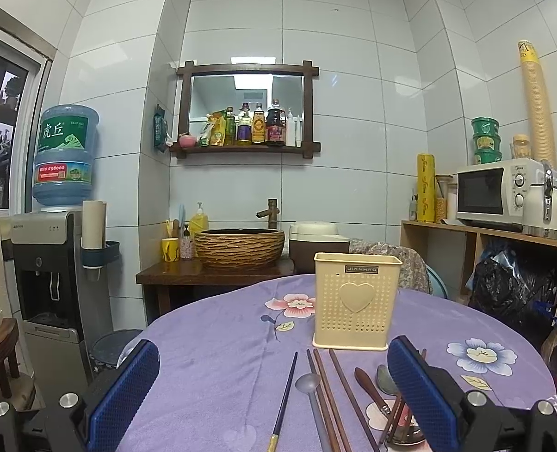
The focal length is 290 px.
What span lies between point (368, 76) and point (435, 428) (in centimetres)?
179.2

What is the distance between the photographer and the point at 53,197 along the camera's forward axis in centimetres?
79.1

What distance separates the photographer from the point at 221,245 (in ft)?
3.414

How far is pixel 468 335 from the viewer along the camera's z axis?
1.460ft

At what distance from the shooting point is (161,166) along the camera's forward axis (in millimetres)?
1296

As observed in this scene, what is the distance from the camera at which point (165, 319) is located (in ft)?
1.798

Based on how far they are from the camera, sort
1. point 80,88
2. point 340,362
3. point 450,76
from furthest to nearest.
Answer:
1. point 450,76
2. point 80,88
3. point 340,362

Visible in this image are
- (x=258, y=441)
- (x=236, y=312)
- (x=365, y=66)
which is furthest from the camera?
(x=365, y=66)

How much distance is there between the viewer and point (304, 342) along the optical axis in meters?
0.468

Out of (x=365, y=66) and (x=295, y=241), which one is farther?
(x=365, y=66)

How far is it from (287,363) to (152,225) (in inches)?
39.51

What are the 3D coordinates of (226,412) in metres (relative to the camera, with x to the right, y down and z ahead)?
(-0.061, 0.214, 0.273)

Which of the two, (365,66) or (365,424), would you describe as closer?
(365,424)

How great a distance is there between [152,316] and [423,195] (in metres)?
1.425

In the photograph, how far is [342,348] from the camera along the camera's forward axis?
1.438 ft

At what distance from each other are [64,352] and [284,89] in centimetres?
162.8

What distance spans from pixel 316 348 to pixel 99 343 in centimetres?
88.9

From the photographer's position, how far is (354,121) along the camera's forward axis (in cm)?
149.1

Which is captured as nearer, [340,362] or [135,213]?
[340,362]

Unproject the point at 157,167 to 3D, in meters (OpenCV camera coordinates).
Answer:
(-0.567, -0.286, 1.241)

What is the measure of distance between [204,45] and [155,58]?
488mm

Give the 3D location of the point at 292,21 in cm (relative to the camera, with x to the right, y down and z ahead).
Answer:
(9.0, -128.4, 143.3)

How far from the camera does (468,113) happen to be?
1.152 meters
